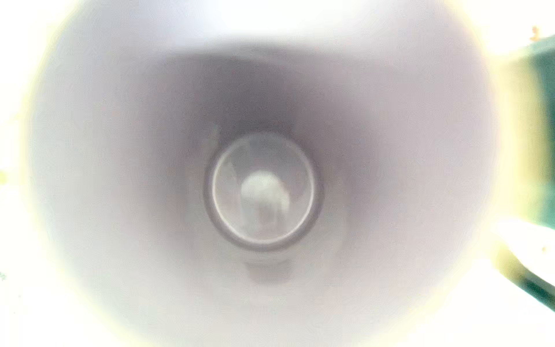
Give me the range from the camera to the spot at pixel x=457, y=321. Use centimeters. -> 4.6 cm
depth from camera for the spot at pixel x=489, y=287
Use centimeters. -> 4.6 cm
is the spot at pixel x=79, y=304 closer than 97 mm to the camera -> yes
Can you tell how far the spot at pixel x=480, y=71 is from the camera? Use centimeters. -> 4.9 cm
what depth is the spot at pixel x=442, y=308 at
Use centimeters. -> 4.2 cm
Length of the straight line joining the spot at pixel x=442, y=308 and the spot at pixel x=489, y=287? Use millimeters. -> 16 mm
